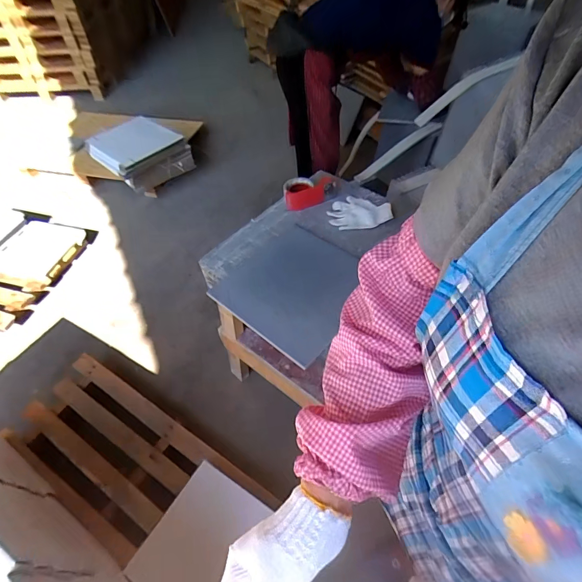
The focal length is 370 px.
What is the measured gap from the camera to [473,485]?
24.7cm

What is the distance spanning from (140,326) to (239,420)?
0.65 metres

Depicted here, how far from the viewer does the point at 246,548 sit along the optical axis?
0.31 meters

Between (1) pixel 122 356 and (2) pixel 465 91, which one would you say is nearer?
(2) pixel 465 91

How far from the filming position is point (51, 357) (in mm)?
1699

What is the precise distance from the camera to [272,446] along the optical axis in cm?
124.3

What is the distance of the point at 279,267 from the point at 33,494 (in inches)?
36.11

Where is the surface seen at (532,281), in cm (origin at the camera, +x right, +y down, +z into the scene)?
(12.2, -0.5, 18.6)

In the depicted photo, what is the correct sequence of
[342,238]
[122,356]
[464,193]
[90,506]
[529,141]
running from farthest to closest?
[122,356] > [90,506] > [342,238] > [464,193] > [529,141]

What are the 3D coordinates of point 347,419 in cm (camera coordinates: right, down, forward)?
(5.0, 11.3, 32.6)

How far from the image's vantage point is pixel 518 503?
19.8 cm

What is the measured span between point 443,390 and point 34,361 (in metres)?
1.92

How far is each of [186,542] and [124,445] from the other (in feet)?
1.22

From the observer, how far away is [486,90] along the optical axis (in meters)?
1.31

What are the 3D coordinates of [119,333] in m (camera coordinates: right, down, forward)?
(-0.760, 0.189, 1.633)

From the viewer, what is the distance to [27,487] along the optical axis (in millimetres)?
1015

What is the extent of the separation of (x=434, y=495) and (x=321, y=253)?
64.9cm

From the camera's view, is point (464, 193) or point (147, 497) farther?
point (147, 497)

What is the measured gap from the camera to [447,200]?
26.8 centimetres

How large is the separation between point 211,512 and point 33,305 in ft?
4.49

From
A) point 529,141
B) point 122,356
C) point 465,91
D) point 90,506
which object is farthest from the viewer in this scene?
point 122,356

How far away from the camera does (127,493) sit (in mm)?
1127

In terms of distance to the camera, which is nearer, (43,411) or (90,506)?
(90,506)
